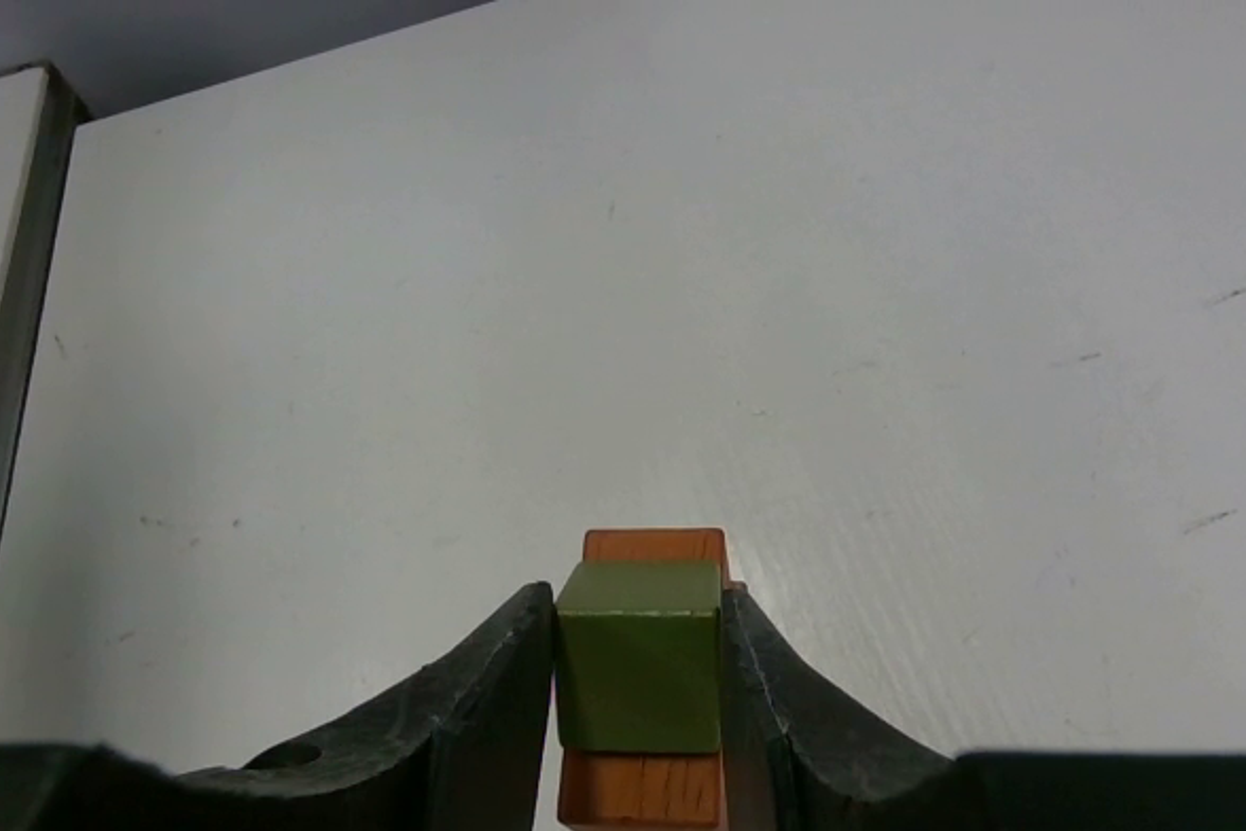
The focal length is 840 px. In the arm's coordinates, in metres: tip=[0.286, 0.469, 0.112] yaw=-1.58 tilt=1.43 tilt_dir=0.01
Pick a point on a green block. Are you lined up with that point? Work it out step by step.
Green block: pixel (636, 656)
Spot straight below the gripper: (634, 609)
Offset right in the picture ≈ 0.000 m
Offset up in the picture ≈ -0.008 m
Picture right, in the arm's axes = (cos(yaw), sin(yaw)) = (cos(-1.58), sin(-1.58)) = (-0.009, -1.000)
Picture up, in the arm's axes = (-sin(yaw), cos(yaw)) = (1.000, -0.009)
Move = offset right * picture right + offset up * picture up = 0.000 * (-0.009, -1.000) + (-0.008) * (1.000, -0.009) = (-0.008, 0.000) m
Goal = tip + move = (0.286, 0.469) + (-0.008, 0.000) = (0.278, 0.469) m
Distance to move = sqrt((-0.008)^2 + 0.000^2) = 0.008 m
Lined up (within 0.02 m)? 0.008 < 0.02, so yes
